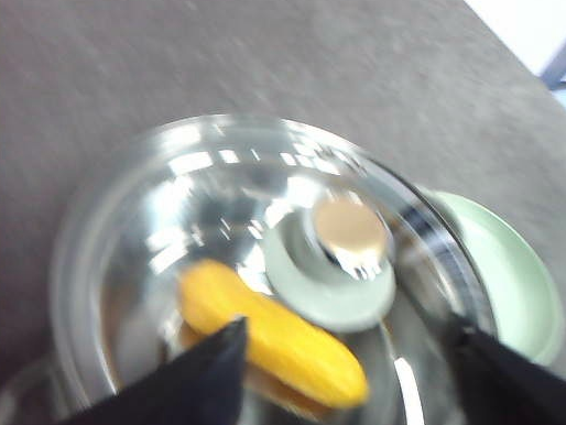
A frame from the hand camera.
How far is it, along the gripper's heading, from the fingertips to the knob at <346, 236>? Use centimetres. 11.0
